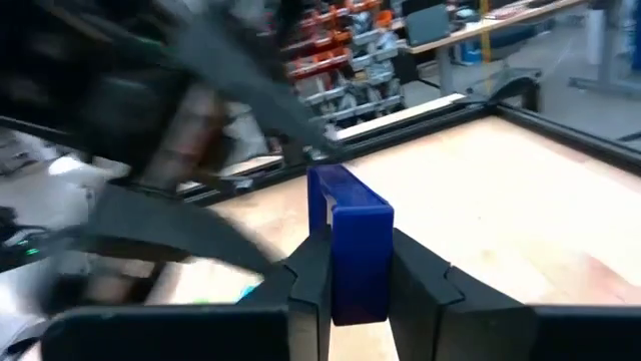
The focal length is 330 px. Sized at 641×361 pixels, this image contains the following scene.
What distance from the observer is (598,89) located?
2.44 metres

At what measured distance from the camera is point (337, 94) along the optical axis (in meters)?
2.15

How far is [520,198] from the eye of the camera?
1.175 feet

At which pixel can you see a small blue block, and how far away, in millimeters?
(350, 226), 82 millimeters

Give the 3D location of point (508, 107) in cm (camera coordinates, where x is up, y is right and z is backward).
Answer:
(12.7, 31.7, -54.7)

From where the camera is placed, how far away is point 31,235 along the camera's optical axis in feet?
2.14

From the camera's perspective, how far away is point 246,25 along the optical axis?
134 mm

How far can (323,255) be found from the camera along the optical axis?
8.0 centimetres

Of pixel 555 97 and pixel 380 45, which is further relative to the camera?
pixel 555 97

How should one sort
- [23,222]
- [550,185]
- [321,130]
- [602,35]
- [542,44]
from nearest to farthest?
[321,130], [550,185], [23,222], [602,35], [542,44]

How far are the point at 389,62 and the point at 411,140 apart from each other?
1.65 meters

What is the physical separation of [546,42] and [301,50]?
3.13 meters

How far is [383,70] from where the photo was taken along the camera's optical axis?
2063mm

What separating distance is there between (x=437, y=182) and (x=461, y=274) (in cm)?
39.1

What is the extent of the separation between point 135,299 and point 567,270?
0.31 meters

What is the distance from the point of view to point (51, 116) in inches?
5.12

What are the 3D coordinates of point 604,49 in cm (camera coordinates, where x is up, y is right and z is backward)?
(96.2, 204.6, -232.4)

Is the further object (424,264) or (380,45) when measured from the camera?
(380,45)
